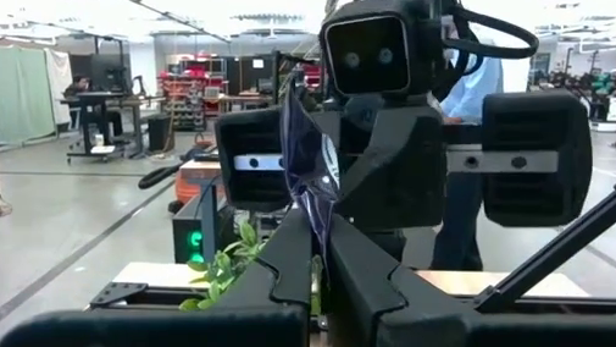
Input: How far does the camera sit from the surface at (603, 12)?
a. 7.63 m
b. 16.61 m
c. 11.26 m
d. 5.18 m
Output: d. 5.18 m
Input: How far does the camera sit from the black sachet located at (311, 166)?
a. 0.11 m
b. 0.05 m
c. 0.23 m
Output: a. 0.11 m
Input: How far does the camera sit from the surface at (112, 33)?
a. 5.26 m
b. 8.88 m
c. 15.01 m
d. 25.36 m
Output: a. 5.26 m
